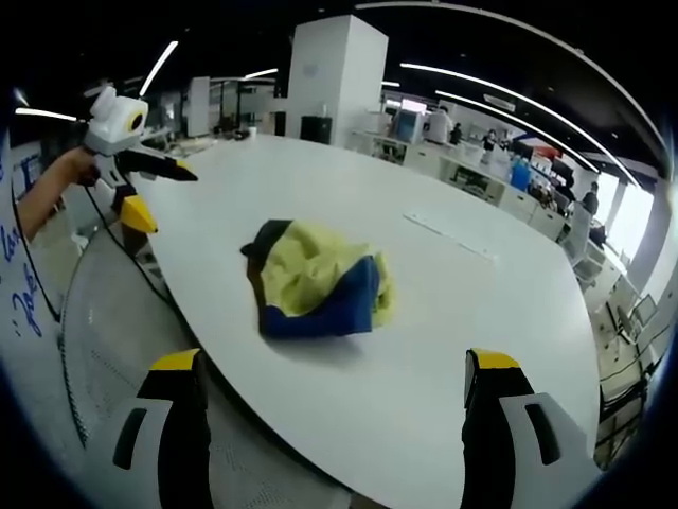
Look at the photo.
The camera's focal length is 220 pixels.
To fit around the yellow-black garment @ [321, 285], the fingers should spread 0.219 m.
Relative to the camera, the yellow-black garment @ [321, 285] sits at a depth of 0.290 m.
